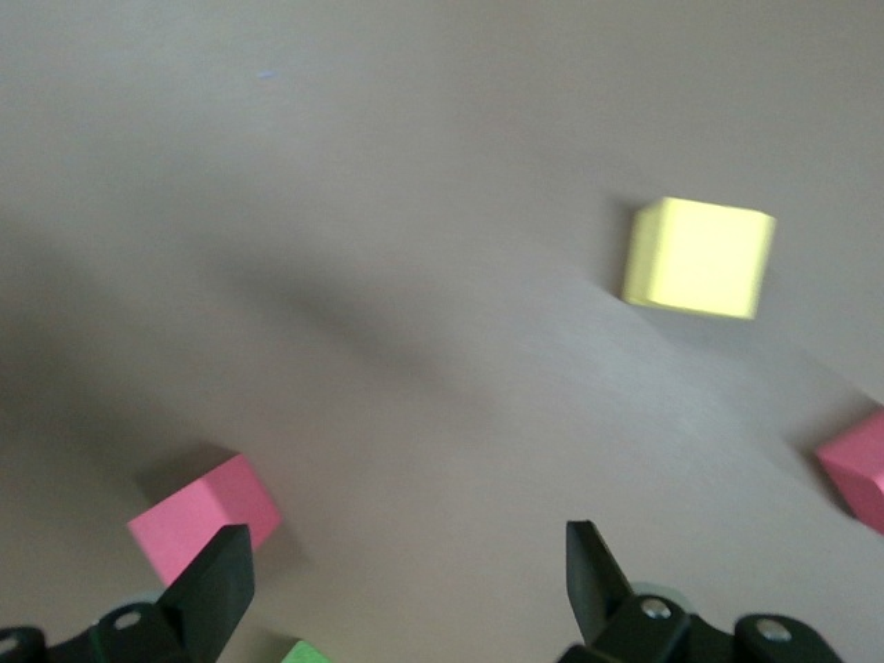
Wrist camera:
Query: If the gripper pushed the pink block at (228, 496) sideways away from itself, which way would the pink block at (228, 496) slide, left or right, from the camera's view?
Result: left
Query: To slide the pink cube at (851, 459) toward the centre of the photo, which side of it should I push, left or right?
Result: right
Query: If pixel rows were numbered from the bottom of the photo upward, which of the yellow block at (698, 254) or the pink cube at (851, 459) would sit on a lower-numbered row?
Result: the pink cube
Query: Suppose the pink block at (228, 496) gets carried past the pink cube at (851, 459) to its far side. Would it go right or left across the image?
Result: right
